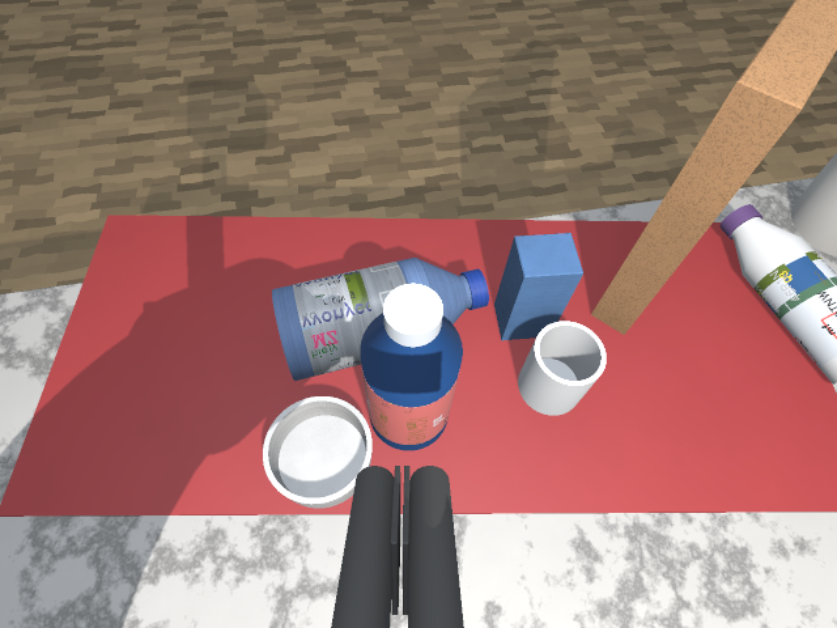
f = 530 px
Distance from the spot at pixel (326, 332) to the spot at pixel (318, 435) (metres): 0.08 meters
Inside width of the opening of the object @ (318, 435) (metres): 0.06 meters
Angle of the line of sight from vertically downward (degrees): 30°
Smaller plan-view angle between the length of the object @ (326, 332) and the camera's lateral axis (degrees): 17°
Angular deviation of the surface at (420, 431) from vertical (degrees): 0°
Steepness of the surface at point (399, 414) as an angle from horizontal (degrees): 90°
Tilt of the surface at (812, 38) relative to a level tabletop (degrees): 0°
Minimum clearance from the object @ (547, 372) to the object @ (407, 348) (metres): 0.06 meters
